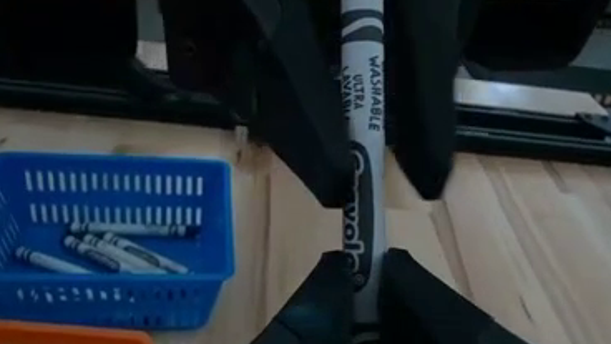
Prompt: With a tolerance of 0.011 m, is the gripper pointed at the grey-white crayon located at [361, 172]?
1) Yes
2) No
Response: 2)

